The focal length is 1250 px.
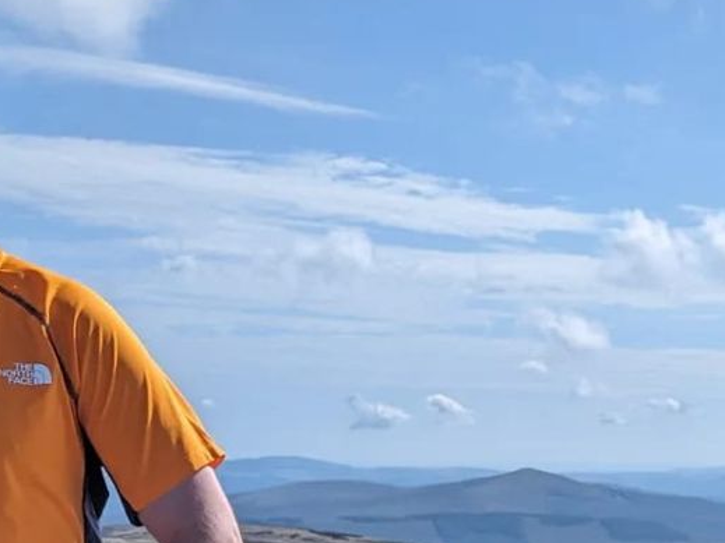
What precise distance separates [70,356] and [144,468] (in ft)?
1.10

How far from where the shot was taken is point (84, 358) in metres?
3.04

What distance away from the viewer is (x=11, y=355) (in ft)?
9.92

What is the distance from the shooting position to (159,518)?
305 centimetres

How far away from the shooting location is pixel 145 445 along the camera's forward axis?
3.01m

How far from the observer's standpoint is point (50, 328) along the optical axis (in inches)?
121

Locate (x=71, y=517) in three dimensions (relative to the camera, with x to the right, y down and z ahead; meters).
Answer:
(-0.71, 0.60, 2.95)

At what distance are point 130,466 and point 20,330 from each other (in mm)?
451

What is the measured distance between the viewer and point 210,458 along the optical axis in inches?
124

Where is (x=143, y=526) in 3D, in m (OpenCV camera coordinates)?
(-0.55, 0.65, 3.07)

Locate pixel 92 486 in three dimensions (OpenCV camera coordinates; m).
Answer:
(-0.70, 0.56, 3.17)

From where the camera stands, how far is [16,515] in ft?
9.39

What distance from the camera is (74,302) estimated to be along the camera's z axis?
123 inches

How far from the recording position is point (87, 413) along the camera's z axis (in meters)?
3.01
